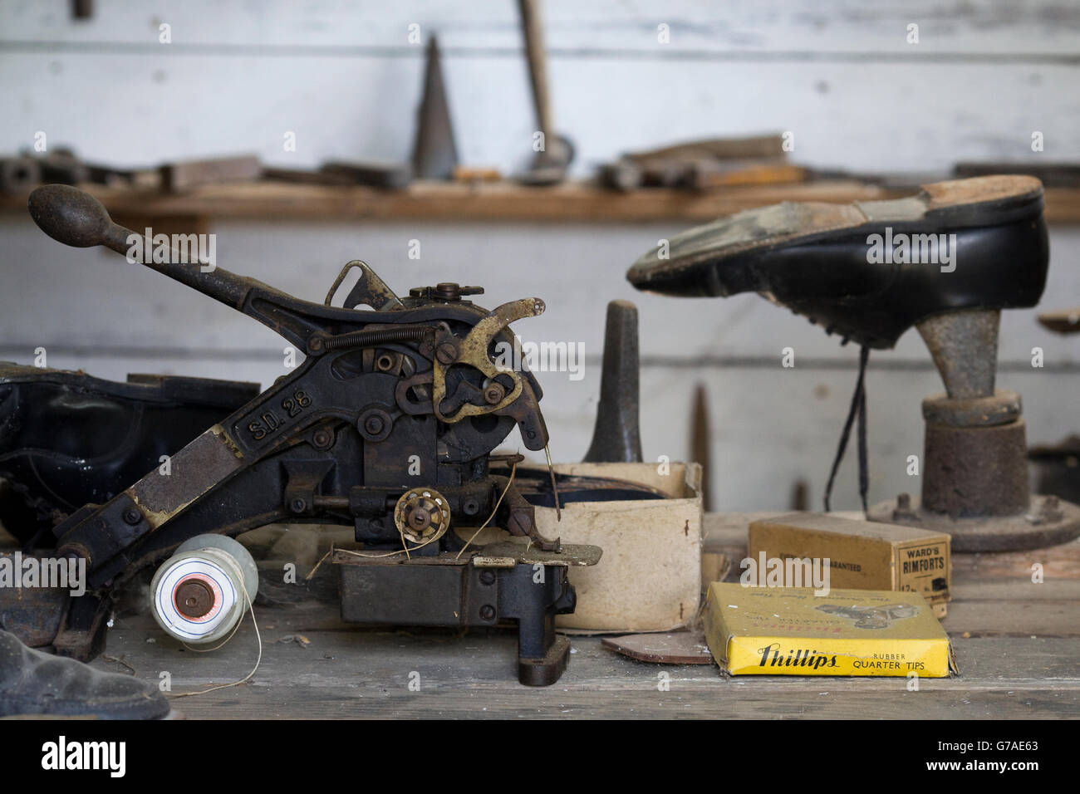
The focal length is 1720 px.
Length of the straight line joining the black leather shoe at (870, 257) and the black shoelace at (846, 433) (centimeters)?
16.8
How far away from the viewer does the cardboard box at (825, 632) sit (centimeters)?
91.8
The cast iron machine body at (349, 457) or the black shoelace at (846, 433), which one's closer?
cast iron machine body
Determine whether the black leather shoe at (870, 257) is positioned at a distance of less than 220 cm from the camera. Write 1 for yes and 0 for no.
1
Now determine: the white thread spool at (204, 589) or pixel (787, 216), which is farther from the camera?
pixel (787, 216)
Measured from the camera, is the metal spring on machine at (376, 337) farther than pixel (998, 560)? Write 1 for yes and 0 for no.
0
